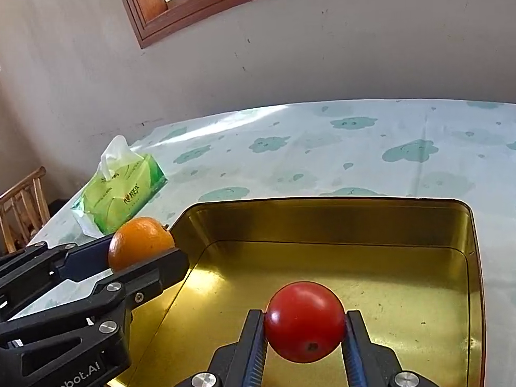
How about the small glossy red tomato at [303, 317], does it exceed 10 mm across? yes
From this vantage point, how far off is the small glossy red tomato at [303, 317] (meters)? 0.106 m or so.
